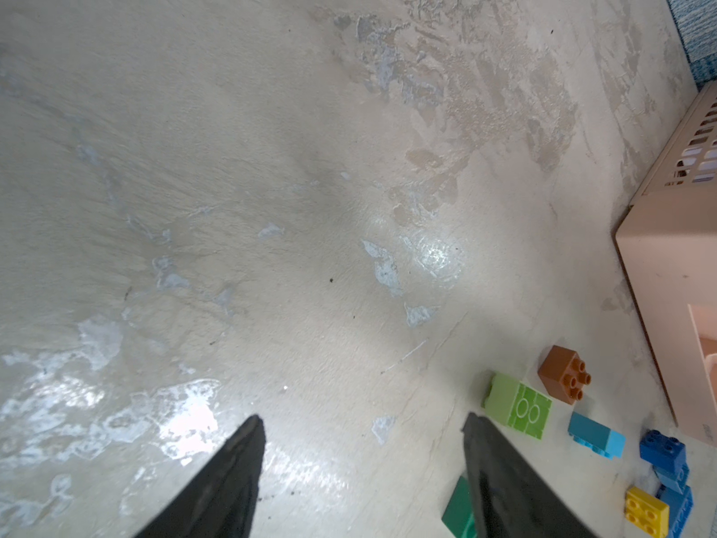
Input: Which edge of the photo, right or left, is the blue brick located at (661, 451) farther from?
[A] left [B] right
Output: [A] left
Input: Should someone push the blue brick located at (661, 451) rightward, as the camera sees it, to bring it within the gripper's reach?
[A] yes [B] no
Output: [B] no
